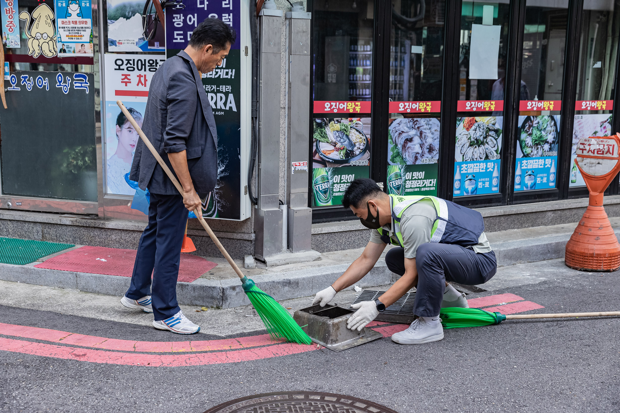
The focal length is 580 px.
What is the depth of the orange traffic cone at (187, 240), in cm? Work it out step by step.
Edge pixels: (187, 220), (181, 252)
True size ≈ 29.4 cm
Apparent size = √((187 − 181)² + (252 − 220)²) = 33 px
Depth = focal length × true size ÷ apparent size = 580 × 29.4 ÷ 33 = 516.7 cm
